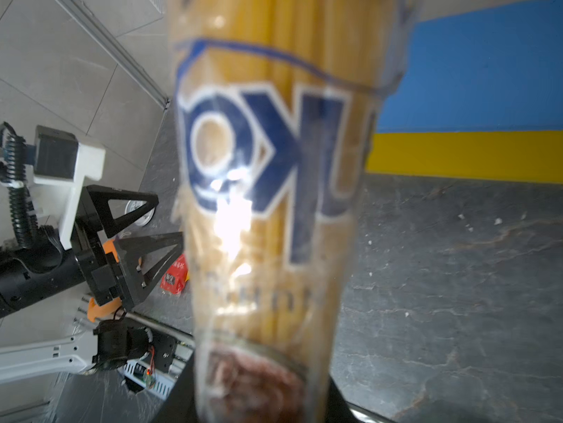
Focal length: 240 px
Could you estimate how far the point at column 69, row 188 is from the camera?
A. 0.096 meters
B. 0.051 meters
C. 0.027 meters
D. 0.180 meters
D
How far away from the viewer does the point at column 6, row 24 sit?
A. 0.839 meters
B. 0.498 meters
B
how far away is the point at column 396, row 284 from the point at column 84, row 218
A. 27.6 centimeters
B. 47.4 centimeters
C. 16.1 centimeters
B
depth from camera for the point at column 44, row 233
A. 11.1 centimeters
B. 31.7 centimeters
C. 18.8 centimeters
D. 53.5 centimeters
C
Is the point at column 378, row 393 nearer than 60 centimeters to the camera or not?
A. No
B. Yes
B
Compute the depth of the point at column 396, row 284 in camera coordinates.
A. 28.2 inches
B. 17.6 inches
B
